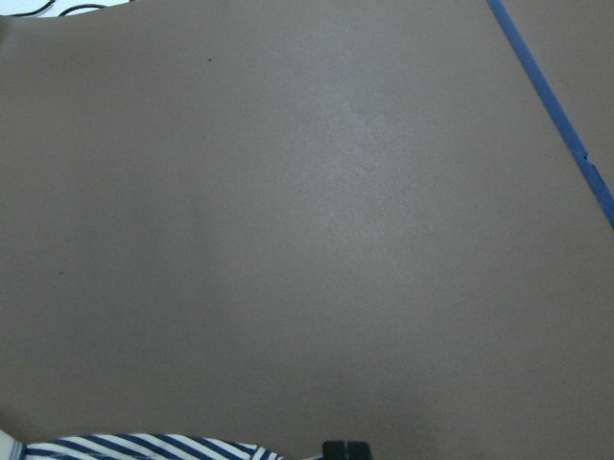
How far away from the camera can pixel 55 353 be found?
0.816 ft

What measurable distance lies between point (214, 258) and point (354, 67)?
0.547 ft

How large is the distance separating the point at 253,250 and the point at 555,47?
255mm

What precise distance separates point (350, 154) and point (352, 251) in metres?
0.067

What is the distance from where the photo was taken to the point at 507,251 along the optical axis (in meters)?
0.257

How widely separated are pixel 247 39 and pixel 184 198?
135mm

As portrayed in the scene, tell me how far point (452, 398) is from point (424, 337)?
33 millimetres

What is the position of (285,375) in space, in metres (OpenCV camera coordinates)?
(-0.012, 0.079, 0.237)

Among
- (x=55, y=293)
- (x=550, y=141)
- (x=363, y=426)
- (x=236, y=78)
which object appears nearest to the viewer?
(x=363, y=426)

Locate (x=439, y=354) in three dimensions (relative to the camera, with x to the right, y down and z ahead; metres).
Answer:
(0.070, 0.067, 0.237)

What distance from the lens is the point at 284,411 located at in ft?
0.756

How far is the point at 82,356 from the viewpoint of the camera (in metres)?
0.247

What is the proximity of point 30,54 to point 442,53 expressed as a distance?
1.009 ft

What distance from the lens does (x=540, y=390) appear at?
8.97 inches

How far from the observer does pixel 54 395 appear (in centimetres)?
24.0

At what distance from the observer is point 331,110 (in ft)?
0.990

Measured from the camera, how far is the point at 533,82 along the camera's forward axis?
0.988 feet

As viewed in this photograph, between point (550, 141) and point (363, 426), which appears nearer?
point (363, 426)

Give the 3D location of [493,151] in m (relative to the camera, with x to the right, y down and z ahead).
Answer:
(0.118, -0.049, 0.283)

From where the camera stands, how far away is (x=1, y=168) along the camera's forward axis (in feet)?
0.977

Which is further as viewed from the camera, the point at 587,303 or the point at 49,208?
the point at 49,208

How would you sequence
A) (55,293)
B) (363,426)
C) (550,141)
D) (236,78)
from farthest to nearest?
(236,78) > (550,141) > (55,293) > (363,426)
